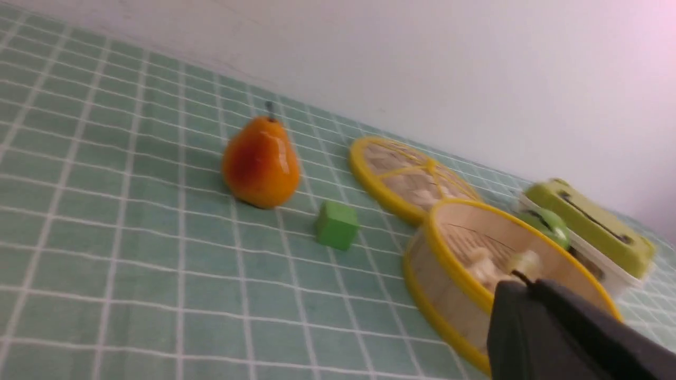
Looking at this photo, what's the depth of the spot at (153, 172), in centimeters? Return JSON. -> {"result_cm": 47.4}
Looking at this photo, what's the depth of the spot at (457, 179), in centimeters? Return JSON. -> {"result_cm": 76.0}
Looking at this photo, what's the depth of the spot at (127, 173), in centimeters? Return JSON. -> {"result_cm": 45.4}
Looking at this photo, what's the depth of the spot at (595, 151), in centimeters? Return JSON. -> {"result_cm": 103.8}
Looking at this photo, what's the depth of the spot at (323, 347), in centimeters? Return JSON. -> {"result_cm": 38.6}
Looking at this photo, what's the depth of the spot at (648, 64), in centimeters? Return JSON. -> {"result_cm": 93.0}
